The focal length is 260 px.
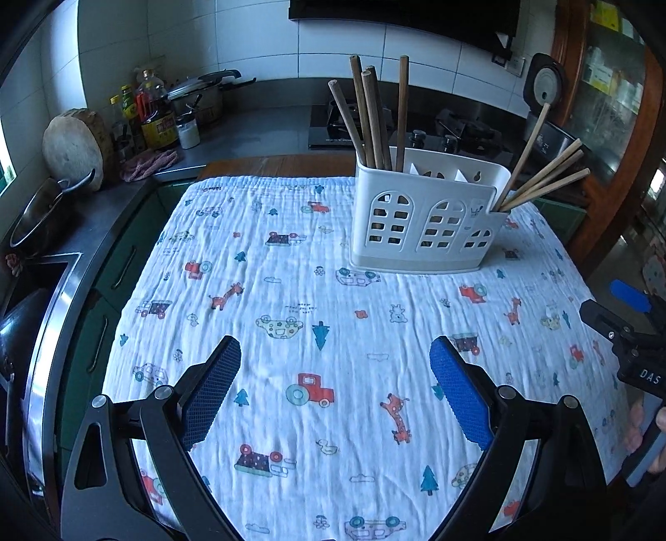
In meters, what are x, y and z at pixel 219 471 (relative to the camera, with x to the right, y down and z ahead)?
(-0.108, 0.188, 0.164)

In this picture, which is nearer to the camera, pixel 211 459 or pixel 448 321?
pixel 211 459

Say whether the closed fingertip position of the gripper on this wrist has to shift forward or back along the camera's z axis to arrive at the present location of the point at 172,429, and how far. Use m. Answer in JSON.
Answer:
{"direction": "back", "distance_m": 0.078}

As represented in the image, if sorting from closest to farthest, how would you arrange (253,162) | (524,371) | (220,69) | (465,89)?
(524,371), (253,162), (220,69), (465,89)

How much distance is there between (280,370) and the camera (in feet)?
0.782

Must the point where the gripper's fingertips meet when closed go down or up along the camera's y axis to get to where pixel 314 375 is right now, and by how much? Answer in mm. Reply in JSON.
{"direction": "down", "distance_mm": 70}

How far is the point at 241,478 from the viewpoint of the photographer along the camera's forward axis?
16.3 centimetres

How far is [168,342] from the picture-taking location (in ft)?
0.801

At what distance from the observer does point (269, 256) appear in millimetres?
337

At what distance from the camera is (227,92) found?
0.784 meters

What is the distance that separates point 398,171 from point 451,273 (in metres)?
0.173

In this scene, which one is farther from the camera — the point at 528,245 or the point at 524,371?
the point at 528,245

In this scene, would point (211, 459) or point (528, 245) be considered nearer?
point (211, 459)

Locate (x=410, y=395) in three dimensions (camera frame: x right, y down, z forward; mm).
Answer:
(73, 125, 224)

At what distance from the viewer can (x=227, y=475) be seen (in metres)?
0.163

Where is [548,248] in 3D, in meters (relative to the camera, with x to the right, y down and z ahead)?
(0.423, -0.040, 0.379)

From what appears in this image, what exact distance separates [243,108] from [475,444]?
1184 mm

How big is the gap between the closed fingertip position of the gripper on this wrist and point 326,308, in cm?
15.7

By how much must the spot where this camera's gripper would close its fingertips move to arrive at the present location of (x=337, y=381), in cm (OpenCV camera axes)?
(0.2, 7.5, 10.3)

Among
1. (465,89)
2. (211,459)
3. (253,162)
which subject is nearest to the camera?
(211,459)

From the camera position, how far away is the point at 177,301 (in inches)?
11.08

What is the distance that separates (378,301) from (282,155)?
0.424 m

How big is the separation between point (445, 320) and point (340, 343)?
4.97 inches

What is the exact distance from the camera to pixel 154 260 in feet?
1.071

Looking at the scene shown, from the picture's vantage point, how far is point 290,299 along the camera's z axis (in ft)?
0.973

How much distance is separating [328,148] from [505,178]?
0.450 meters

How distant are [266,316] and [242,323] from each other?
2.9 centimetres
